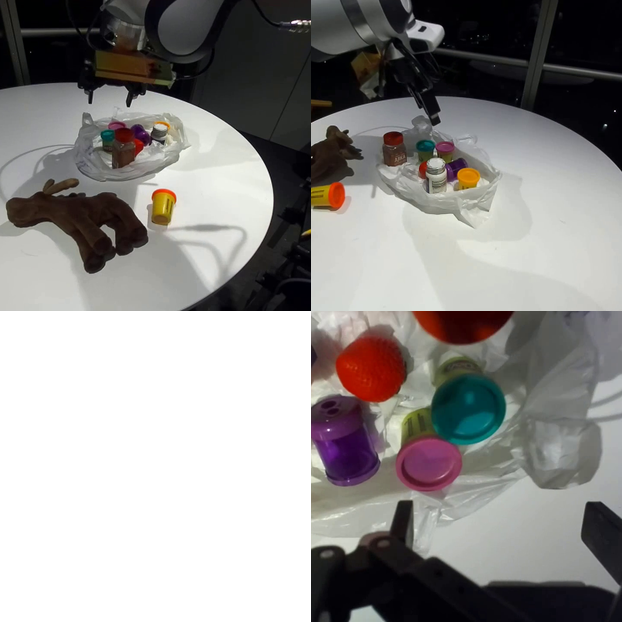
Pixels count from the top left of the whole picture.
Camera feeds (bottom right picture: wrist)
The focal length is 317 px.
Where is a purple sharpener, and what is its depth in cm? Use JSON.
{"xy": [343, 445], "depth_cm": 23.8}
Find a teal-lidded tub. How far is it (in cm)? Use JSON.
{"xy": [468, 409], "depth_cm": 21.1}
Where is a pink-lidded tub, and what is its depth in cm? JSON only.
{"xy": [429, 464], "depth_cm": 23.2}
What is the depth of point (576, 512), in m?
0.392
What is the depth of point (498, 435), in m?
0.248
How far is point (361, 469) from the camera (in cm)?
25.5
